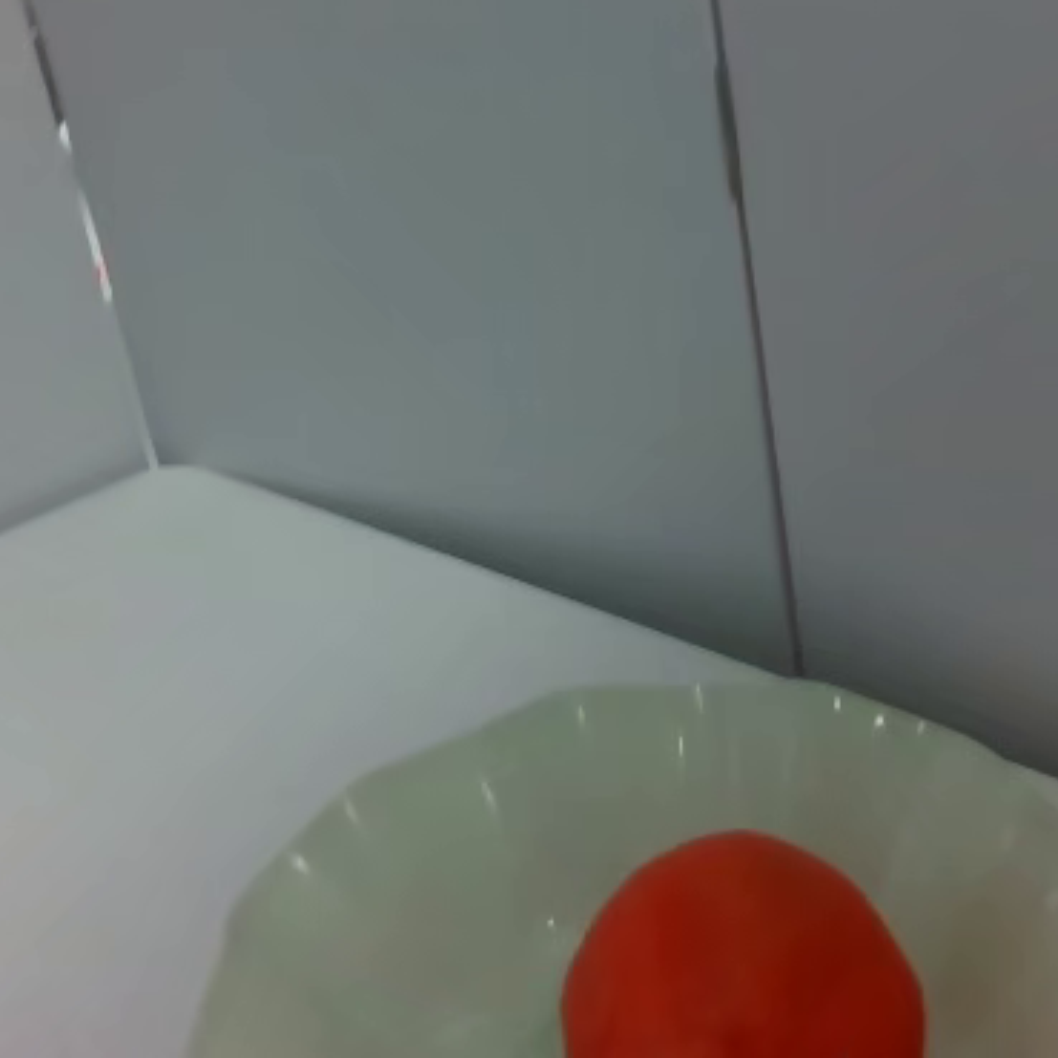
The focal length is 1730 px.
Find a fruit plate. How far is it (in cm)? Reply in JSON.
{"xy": [414, 927], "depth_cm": 47.7}
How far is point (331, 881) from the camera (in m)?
0.47
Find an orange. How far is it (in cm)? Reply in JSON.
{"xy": [741, 950], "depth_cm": 38.8}
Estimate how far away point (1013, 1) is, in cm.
48.0
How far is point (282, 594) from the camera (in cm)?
74.1
